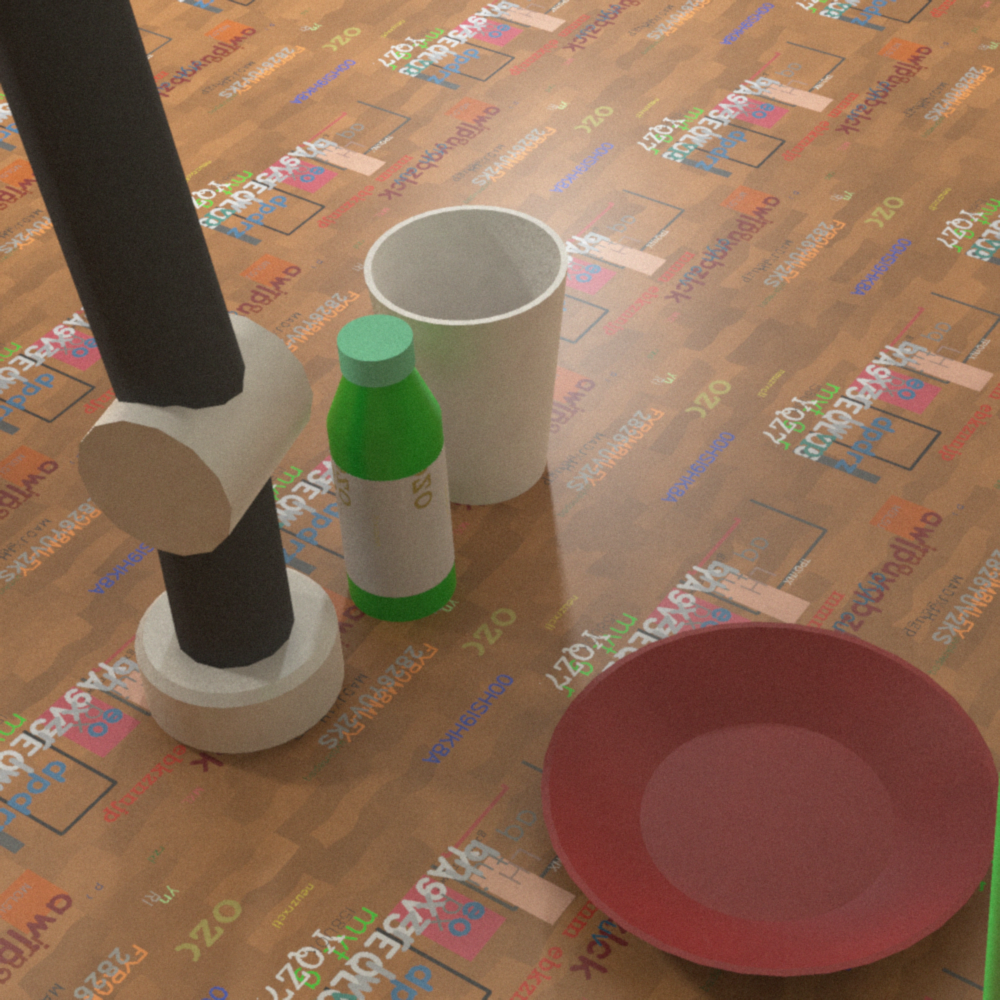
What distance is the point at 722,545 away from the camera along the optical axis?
0.910 m

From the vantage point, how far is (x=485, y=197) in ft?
3.685

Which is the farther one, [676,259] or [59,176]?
[676,259]

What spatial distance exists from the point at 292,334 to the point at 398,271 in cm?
13.9

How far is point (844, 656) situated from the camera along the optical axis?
83.0cm

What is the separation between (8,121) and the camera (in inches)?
47.51

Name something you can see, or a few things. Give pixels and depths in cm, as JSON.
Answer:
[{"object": "bottle", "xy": [390, 475], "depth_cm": 82.9}]

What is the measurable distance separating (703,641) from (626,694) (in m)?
0.040

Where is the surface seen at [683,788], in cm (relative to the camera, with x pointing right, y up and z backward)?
(7.1, -11.2, -80.4)

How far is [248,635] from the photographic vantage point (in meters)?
0.812

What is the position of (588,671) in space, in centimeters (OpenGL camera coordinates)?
(3.7, -7.1, -85.8)

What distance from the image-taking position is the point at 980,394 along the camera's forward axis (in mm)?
979

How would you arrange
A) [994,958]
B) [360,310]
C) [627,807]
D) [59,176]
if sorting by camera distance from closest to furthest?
[994,958] < [59,176] < [627,807] < [360,310]

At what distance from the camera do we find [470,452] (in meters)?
0.912

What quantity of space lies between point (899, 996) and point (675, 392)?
34.8 cm

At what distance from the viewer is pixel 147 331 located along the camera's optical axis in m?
0.713

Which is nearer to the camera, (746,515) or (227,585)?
(227,585)

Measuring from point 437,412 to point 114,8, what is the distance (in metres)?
0.238
